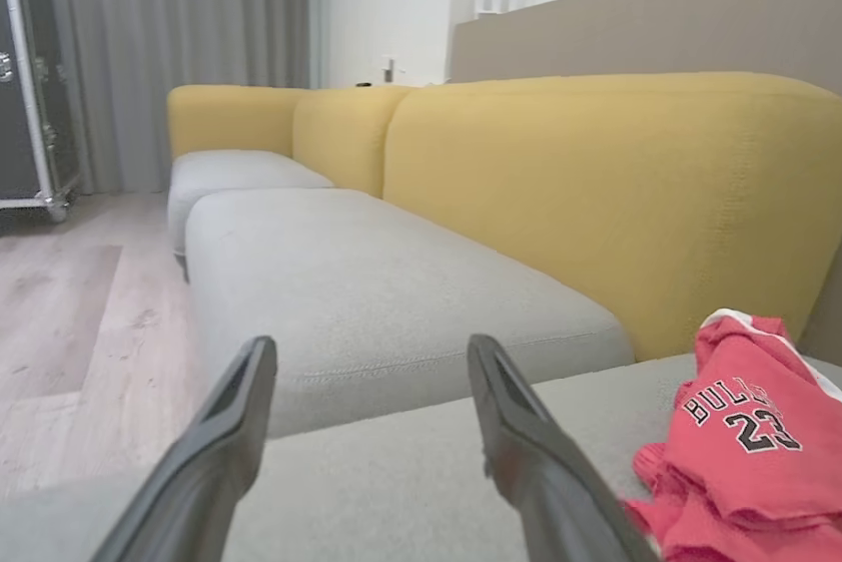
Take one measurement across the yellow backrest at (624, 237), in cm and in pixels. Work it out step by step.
Physical size ≈ 41.9 cm
Edge pixels: (620, 76), (627, 331)
Size in pixels = √((627 − 620)² + (331 − 76)²) = 255 px
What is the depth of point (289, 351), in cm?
55.0
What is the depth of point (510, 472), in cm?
8.2
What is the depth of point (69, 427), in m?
0.93
